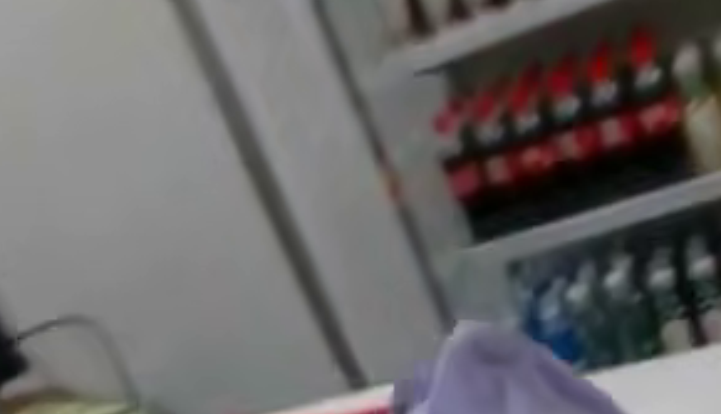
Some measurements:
[request] What's the spatial distance between the surface at (53, 174) and the surface at (402, 328), in meters? Answer in JSON.
[reply] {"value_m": 1.09}
[request] How far does the camera sit from the surface at (675, 157), in meters? Answer in JSON.
[reply] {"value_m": 1.34}
[request] What distance is the surface at (402, 328) from the camera at, in meters? Answer in JSON.
[reply] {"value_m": 2.35}
[request] From the camera, how far is the surface at (152, 45), in meters? Answer in JSON.
[reply] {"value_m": 2.35}
[request] Please determine whether the surface at (702, 105) is closer to the camera than the surface at (95, 343). Answer in JSON.
[reply] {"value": true}
[request] Please tell me the depth of the surface at (53, 174) as seen from the camera. In meters, please. Answer in JSON.
[reply] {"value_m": 2.59}
[request] Give me the range from the camera to the surface at (392, 328). In meters, please. Answer in JSON.
[reply] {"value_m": 2.37}
[request] Let me check the distance from the surface at (702, 105) to the surface at (675, 157). In meters, please. Answer in JSON.
[reply] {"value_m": 0.10}
